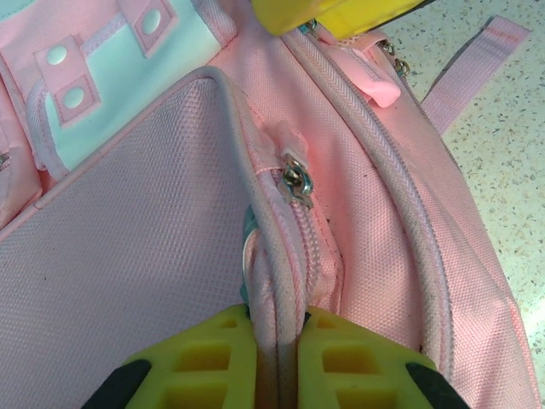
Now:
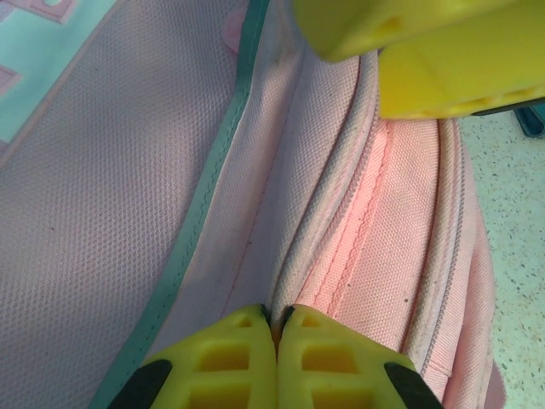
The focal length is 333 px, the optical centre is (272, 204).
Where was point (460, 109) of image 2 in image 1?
moved
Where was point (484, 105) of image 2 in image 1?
moved
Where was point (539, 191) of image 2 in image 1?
out of view
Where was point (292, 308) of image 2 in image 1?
on the gripper
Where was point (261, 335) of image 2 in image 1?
on the gripper
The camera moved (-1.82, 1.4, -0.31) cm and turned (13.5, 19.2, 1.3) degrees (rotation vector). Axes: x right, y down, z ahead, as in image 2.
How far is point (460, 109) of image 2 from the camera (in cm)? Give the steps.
Match in image 1: it moved, so can't triangulate
Depth by eye ≈ 10.2 cm
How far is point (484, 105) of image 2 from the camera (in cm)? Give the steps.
Match in image 1: it moved, so can't triangulate
Depth by eye ≈ 10.0 cm
